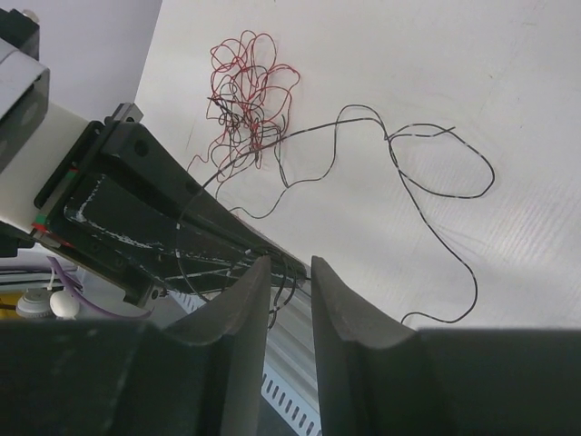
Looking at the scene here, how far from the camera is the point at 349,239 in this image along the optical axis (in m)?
0.359

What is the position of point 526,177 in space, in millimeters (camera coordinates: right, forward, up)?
(179, 268, 35)

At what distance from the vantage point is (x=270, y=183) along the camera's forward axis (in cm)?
43.1

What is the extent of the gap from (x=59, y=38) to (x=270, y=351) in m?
0.614

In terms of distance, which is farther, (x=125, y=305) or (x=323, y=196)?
(x=125, y=305)

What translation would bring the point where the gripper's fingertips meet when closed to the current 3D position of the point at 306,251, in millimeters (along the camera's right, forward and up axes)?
(18, 243, -14)

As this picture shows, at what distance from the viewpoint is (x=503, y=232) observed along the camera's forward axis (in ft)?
0.902

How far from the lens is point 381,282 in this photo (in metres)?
0.335

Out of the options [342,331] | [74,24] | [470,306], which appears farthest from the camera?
[74,24]

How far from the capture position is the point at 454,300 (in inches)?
11.59

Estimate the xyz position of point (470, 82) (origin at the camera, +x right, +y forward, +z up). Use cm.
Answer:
(15.1, 29.7, 11.9)

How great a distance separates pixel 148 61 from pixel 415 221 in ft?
1.883

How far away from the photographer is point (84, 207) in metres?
0.148

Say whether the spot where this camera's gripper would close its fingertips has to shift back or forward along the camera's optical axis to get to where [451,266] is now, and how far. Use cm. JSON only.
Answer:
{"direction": "forward", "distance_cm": 14.8}

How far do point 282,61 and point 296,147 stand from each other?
0.114 m

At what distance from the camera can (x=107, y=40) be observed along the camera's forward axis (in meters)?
0.637

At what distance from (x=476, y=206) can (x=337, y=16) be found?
25.4 cm

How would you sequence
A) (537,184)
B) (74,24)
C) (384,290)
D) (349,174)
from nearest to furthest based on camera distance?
(537,184), (384,290), (349,174), (74,24)

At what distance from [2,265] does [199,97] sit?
54.1 cm

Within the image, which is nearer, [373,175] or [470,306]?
[470,306]

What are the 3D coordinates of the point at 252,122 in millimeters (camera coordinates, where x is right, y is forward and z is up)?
(-50, 454, 129)

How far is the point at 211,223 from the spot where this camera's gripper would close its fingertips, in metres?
0.057

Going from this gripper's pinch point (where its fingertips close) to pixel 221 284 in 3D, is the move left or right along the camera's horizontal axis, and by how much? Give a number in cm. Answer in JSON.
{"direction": "left", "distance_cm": 4.1}

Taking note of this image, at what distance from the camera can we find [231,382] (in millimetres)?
54

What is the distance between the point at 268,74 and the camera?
44.4cm

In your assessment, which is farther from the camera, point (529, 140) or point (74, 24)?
point (74, 24)

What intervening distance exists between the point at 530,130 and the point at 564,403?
0.300 metres
